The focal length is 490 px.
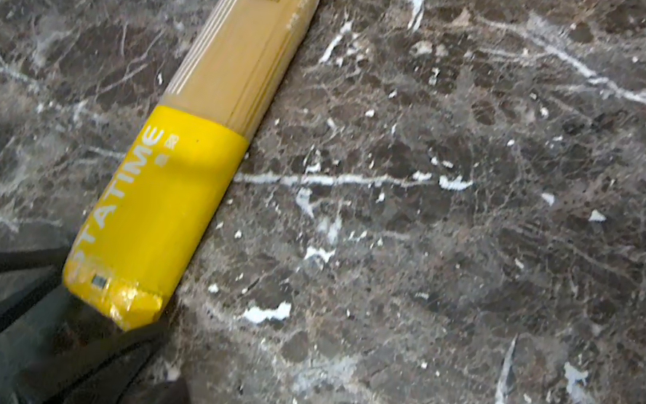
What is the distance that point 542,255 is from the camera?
263 millimetres

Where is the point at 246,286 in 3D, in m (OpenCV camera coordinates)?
(-0.043, 0.047, 0.336)

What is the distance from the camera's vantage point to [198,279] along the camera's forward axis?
352mm

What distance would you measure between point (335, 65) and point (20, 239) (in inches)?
10.31

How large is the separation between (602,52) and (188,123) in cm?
28.3

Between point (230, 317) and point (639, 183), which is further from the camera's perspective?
point (230, 317)

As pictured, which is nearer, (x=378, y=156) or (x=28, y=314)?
(x=378, y=156)

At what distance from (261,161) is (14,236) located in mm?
199

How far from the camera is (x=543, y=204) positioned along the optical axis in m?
0.27

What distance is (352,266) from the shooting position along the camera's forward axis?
0.31 m

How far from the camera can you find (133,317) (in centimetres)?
33.7

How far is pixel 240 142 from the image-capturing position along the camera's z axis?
13.96 inches

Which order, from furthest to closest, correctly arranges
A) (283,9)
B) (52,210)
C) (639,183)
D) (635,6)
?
(52,210) → (283,9) → (635,6) → (639,183)

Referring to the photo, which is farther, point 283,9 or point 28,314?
point 28,314

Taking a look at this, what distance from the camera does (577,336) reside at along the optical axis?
0.800 ft

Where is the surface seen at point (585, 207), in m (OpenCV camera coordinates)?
(0.150, 0.004, 0.260)

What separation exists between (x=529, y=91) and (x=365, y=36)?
5.21 inches

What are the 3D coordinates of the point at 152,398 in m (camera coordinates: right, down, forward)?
(-0.027, 0.031, 0.098)

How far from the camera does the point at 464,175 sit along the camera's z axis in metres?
0.30

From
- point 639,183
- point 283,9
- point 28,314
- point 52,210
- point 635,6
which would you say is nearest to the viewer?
point 639,183

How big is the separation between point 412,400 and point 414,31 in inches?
8.97

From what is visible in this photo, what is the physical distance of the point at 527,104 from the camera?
292mm

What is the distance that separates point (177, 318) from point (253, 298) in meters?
0.05
